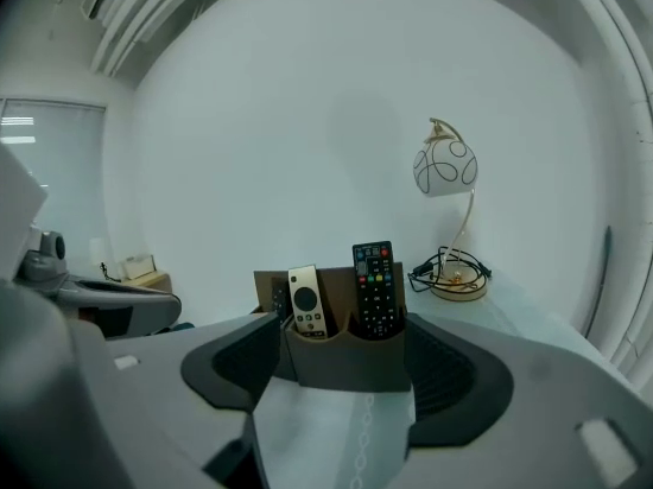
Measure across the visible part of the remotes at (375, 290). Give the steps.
Actual size ~ 4.5 cm
Edge pixels: (358, 293), (394, 288)
Apparent size = sqrt((394 - 358)**2 + (293 - 288)**2) = 36 px
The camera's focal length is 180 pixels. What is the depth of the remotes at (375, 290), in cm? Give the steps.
Depth = focal length * actual size / apparent size = 180 * 4.5 / 36 = 22.5 cm
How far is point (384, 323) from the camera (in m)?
0.205
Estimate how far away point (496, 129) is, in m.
0.440
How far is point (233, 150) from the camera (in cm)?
67.6
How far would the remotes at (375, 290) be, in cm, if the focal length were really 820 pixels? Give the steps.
Depth = focal length * actual size / apparent size = 820 * 4.5 / 36 = 102.5 cm
